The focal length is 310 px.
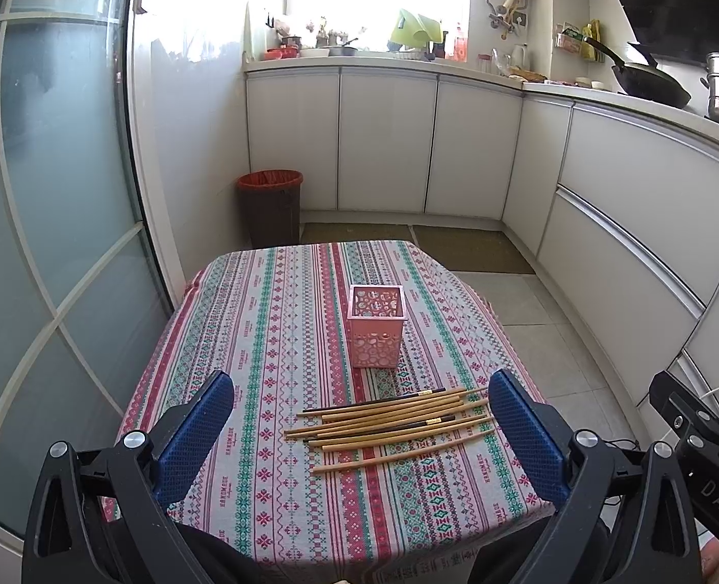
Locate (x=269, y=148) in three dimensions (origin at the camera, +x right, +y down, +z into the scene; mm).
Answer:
(-391, -615, 1220)

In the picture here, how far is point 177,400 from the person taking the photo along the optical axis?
0.379m

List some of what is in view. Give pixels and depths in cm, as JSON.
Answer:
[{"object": "tablecloth", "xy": [281, 361], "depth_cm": 45.8}]

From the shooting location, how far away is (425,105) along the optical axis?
111.1 centimetres

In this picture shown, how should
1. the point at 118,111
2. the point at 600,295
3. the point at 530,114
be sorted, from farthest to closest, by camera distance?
the point at 530,114
the point at 600,295
the point at 118,111

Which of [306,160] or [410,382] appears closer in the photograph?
[410,382]

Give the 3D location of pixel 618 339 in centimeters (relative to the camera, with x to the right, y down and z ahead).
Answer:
(70.8, 13.3, 64.0)

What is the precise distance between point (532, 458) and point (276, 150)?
1.388m

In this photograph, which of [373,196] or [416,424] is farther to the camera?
[373,196]

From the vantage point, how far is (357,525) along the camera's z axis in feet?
0.880

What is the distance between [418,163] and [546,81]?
825mm

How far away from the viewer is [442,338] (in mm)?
510

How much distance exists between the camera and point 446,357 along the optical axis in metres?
0.474

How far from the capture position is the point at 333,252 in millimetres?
707

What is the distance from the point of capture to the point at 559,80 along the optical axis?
44.59 inches

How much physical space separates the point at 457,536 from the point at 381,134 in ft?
4.309

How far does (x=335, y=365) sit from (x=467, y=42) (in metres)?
1.874

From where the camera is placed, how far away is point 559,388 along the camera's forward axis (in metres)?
0.709
